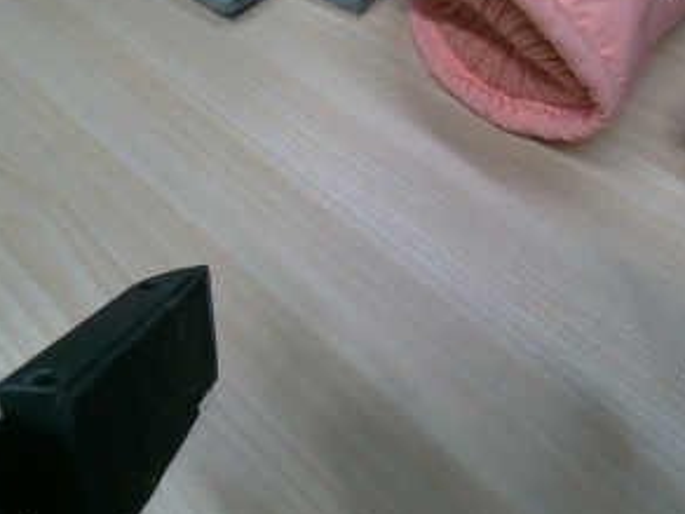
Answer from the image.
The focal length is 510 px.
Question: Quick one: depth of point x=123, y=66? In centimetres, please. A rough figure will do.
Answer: 19 centimeters

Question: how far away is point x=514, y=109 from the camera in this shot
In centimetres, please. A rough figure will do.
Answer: 15 centimeters

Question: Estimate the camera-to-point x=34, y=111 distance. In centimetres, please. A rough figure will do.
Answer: 18 centimeters

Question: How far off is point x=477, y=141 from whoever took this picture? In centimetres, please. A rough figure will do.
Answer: 15 centimeters

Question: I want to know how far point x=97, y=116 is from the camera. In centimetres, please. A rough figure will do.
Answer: 18 centimeters

